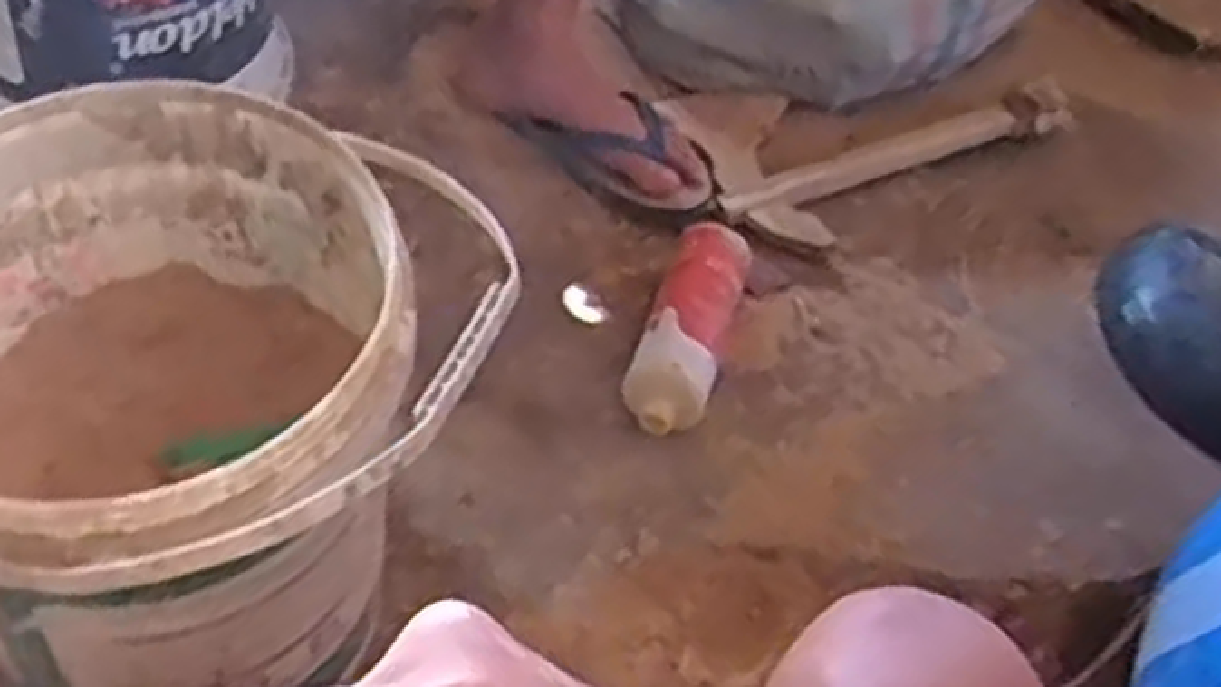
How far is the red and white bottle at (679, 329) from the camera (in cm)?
109.0
